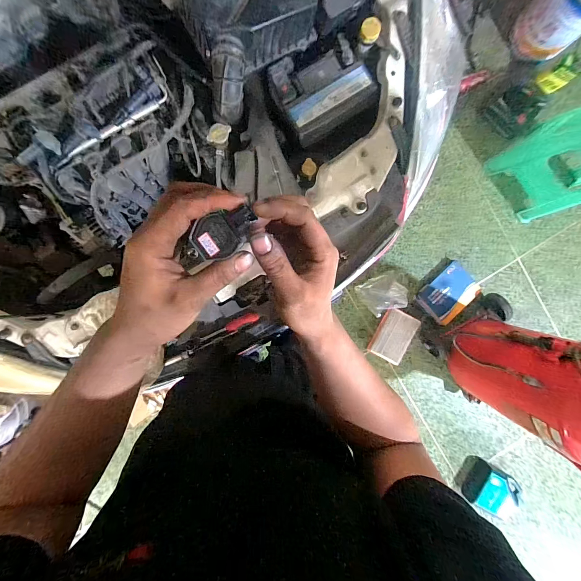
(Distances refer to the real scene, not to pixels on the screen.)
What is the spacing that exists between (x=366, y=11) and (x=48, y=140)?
0.800 meters

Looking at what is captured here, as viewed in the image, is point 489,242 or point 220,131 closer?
point 220,131

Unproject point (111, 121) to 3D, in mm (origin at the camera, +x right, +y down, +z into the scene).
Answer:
(-430, -408, 685)

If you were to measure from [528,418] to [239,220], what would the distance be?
4.264 ft

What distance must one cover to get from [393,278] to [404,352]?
38.5 cm

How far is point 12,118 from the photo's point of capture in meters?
0.657

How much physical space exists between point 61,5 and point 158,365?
97.0 centimetres

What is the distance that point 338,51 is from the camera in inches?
28.10

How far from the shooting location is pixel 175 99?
728 mm

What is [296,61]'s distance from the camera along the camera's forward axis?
71.3 centimetres

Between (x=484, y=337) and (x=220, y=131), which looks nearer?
(x=220, y=131)

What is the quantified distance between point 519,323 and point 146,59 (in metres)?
2.010

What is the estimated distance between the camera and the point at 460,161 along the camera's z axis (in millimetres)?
1439

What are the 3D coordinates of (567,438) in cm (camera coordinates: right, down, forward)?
(85.6, 45.5, 93.6)

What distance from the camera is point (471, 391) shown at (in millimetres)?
1389

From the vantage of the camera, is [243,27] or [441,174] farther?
[441,174]

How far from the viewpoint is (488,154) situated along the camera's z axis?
1431 millimetres

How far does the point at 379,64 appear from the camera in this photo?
702 mm

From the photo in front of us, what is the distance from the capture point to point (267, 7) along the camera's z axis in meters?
0.591

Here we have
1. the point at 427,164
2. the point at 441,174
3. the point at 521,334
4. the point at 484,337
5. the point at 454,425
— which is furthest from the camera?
the point at 454,425

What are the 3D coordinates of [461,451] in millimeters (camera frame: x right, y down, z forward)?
(917, 859, 1618)

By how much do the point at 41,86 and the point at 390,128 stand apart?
0.860 m

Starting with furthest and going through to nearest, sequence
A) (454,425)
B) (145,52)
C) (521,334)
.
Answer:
(454,425) > (521,334) > (145,52)
